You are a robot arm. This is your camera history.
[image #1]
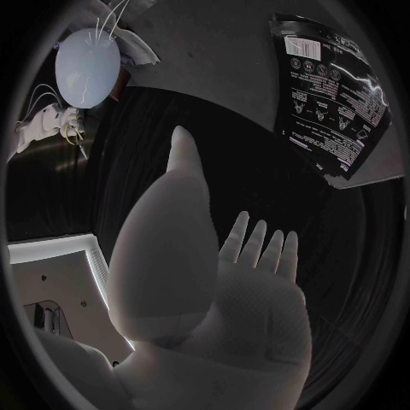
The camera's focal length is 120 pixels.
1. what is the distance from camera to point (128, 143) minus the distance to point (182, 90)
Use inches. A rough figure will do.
Around 23 inches.
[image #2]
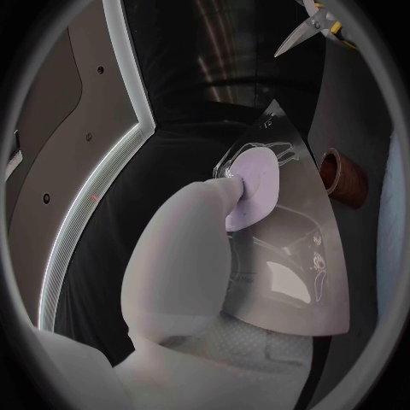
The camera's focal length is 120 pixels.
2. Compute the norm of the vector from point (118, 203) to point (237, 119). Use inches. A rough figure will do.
Around 50 inches.
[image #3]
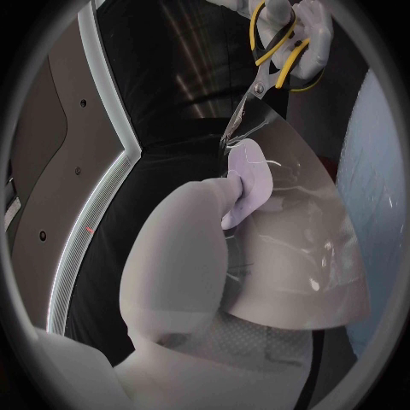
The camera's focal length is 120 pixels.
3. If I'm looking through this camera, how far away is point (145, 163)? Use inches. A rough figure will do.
Around 51 inches.
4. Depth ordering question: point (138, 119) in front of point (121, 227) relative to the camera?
No.
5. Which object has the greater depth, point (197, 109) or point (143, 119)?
Point (143, 119).
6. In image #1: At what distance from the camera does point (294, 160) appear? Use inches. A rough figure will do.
Around 18 inches.
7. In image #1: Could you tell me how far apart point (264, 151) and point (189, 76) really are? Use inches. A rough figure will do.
Around 17 inches.
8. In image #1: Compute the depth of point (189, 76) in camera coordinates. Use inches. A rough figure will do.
Around 9 inches.
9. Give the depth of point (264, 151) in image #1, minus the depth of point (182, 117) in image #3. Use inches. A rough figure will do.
-20 inches.
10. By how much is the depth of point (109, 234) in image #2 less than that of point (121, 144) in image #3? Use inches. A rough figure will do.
15 inches.
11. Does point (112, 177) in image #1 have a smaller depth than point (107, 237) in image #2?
No.
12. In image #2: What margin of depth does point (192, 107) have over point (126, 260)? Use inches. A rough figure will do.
Around 17 inches.
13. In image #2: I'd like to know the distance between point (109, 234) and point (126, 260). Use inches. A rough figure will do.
Around 12 inches.
